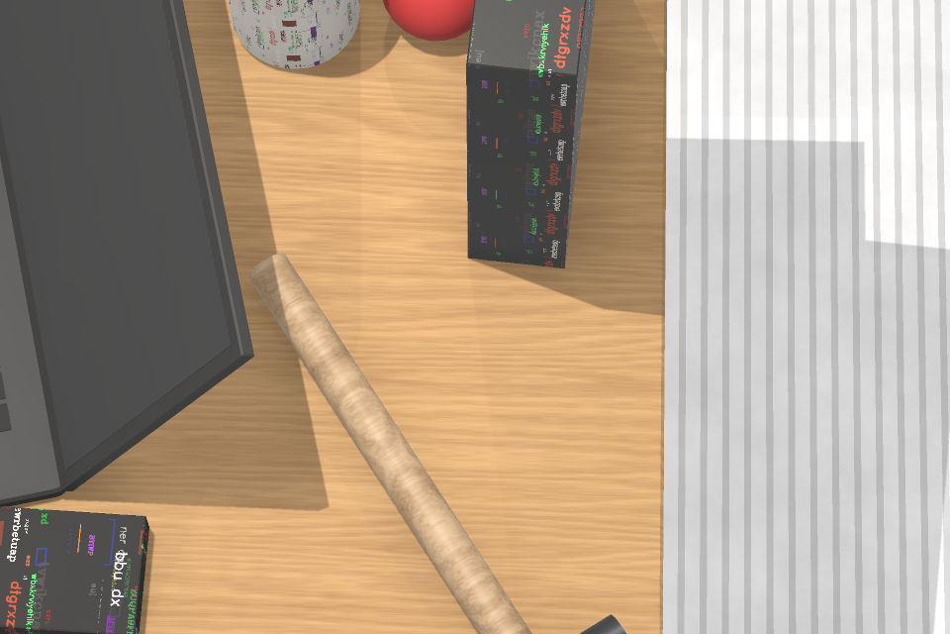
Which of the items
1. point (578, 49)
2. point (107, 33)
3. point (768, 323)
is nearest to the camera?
point (578, 49)

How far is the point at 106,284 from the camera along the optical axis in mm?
2091

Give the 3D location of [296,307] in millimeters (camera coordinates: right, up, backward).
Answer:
(-102, 5, -2154)

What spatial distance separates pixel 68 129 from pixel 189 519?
23.1cm

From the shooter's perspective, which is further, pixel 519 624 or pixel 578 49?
pixel 519 624

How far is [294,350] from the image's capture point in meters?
2.172

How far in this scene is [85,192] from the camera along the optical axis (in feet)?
6.925

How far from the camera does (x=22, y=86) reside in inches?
85.57

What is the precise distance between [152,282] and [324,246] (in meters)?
0.170

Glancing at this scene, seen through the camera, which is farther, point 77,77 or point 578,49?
point 77,77

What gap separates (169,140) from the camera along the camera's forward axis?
2034 millimetres

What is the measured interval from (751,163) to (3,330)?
87.9 centimetres

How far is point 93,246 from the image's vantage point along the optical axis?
6.900 ft

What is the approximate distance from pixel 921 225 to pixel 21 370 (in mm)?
939

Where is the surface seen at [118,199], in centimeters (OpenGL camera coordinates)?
(-19.7, 6.5, -208.0)

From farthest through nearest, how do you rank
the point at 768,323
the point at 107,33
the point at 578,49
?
the point at 768,323 → the point at 107,33 → the point at 578,49

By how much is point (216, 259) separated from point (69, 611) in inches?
9.35

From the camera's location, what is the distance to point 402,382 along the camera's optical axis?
7.107 feet

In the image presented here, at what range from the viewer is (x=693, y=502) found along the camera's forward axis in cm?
280.4

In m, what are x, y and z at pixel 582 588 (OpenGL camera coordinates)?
(0.061, -0.153, -2.128)

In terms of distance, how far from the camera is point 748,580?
2786 millimetres

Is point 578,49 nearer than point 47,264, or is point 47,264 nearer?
point 578,49

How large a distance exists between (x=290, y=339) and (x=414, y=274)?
0.084 m
